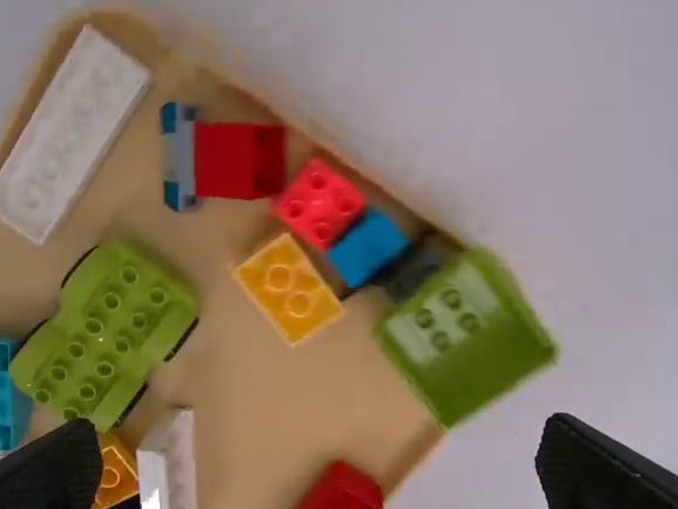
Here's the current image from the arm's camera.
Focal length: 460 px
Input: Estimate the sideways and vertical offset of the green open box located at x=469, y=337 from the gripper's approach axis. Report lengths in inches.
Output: Right 2.8 inches, down 1.9 inches.
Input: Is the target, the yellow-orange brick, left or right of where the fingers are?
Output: Left.
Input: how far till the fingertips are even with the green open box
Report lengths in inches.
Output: 4.4 inches.
